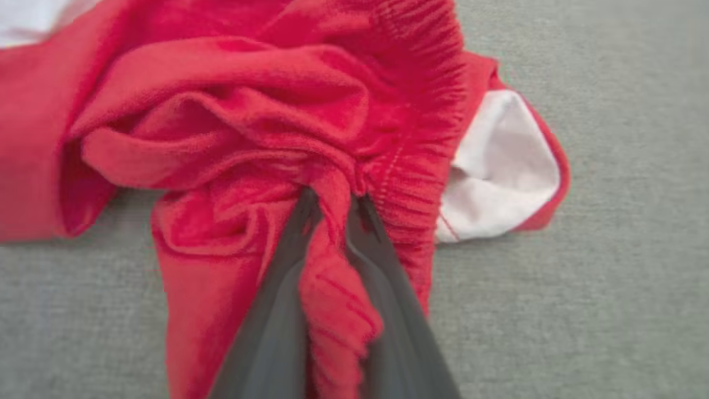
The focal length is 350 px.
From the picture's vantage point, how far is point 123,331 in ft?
0.32

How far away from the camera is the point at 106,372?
9.4cm

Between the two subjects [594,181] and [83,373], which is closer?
[83,373]

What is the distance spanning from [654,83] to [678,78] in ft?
0.06

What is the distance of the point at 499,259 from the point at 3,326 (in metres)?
0.16

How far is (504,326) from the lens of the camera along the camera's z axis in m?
0.11

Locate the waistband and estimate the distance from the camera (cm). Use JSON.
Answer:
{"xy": [429, 71], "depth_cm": 10.4}

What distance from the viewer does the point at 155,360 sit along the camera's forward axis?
0.10m

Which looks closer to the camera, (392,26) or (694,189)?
(392,26)

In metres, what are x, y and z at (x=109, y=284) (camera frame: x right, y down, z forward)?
(-0.078, 0.027, 0.104)

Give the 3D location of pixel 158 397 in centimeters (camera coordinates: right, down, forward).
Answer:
(-5.4, 5.5, 9.3)

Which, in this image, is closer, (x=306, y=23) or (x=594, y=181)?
(x=306, y=23)

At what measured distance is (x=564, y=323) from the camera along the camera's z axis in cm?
11.7

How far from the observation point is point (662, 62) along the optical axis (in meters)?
0.19

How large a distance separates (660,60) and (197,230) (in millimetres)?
250

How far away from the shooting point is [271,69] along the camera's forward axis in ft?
0.32

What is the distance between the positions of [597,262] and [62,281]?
7.07 inches

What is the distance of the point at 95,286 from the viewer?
0.10m
